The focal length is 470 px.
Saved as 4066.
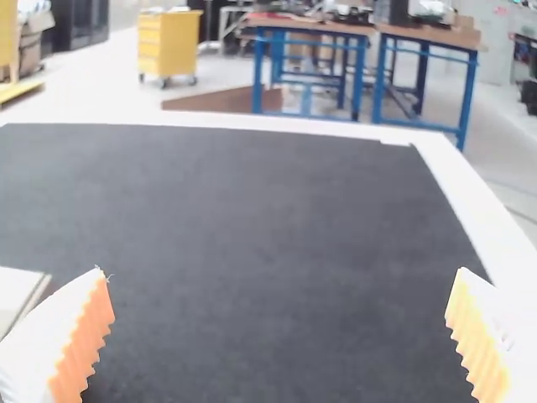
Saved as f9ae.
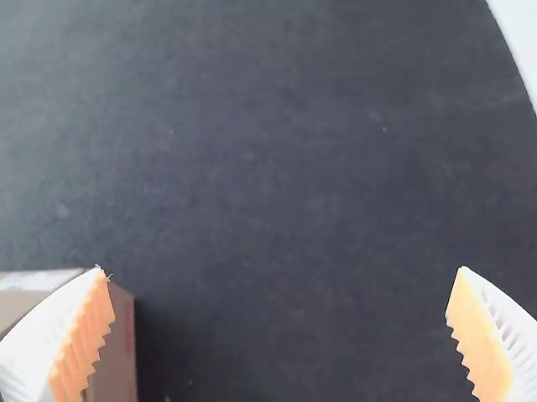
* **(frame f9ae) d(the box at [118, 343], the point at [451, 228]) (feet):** 1
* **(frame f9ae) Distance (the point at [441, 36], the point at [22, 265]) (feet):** 2
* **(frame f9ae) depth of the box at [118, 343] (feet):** 1
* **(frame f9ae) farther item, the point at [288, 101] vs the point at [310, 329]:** point at [288, 101]
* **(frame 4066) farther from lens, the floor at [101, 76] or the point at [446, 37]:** floor at [101, 76]
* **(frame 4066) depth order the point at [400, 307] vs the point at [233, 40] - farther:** point at [233, 40]
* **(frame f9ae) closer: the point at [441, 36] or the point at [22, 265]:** point at [22, 265]
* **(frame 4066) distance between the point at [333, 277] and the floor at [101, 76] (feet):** 18
